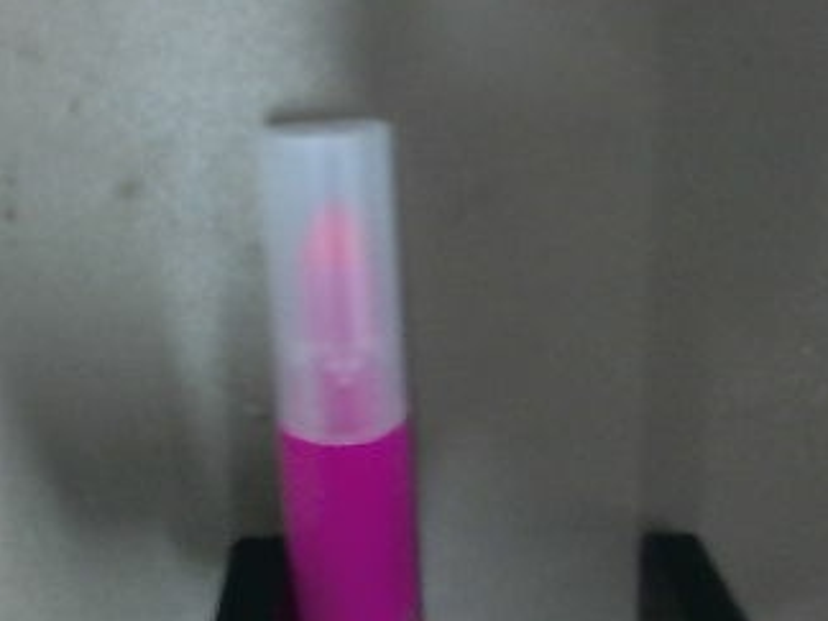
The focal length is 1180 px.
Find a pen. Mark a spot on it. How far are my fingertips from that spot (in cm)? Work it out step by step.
Where the fingertips would meet: at (463, 602), depth: about 16.0 cm
Pen: at (328, 172), depth: about 13.9 cm
Ahead = object depth - fingertip depth = 13.9 - 16.0 = -2.1 cm
Right of the fingertips: about -1.7 cm
Down from the fingertips: about -5.8 cm
Total distance = sqrt(ahead^2 + right^2 + down^2) = sqrt((-2.1)^2 + (-1.7)^2 + (-5.8)^2) = 6.4 cm
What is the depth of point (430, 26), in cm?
13.8
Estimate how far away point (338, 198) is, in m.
0.139
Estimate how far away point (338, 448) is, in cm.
14.1
